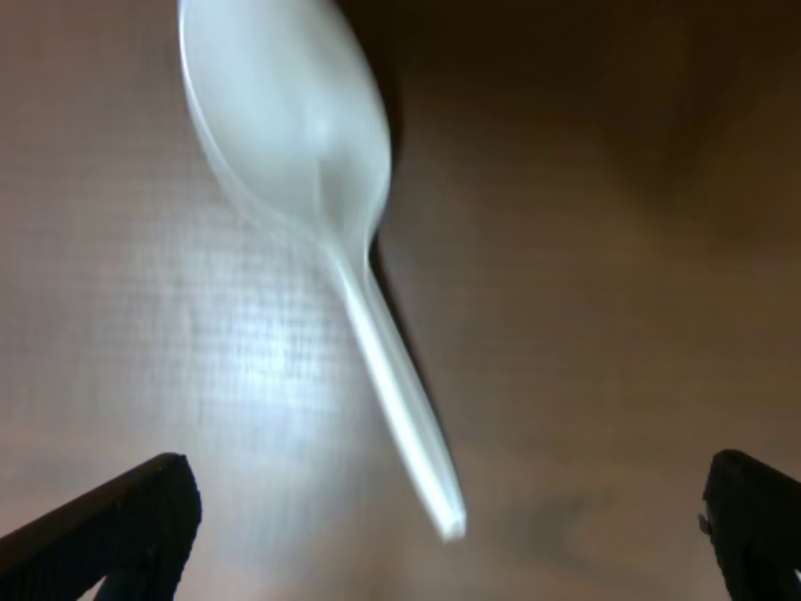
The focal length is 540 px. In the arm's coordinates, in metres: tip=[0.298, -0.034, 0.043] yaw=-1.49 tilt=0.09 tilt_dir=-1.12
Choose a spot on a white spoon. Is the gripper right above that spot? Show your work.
White spoon: pixel (281, 84)
Where the gripper would land: (423, 345)
Gap right in the image ≈ -0.031 m
Gap up in the image ≈ 0.066 m
Image right, in the arm's axes = (cos(yaw), sin(yaw)) = (cos(-1.49), sin(-1.49)) = (0.081, -0.997)
Image up, in the arm's axes = (-sin(yaw), cos(yaw)) = (0.997, 0.081)
Move = gap right · image right + gap up · image up = -0.031 · (0.081, -0.997) + 0.066 · (0.997, 0.081) = (0.063, 0.036) m
New position = tip + move = (0.298, -0.034) + (0.063, 0.036) = (0.361, 0.002) m
Distance to move = √(0.063² + 0.036²) = 0.073 m
Lined up (within 0.02 m)? 0.073 ≥ 0.02, so no
